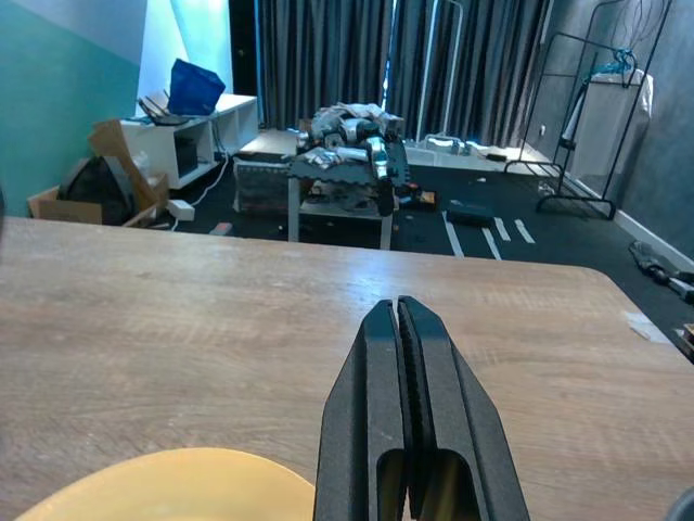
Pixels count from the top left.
1. Estimate the distance between the camera and point (325, 447). Measure in cm.
Approximately 7.3 cm
2. What is the distance between the camera and point (329, 266) (cm)?
Approximately 53.9 cm
3. depth from camera for point (273, 268)
Measure in cm.
Approximately 52.6 cm
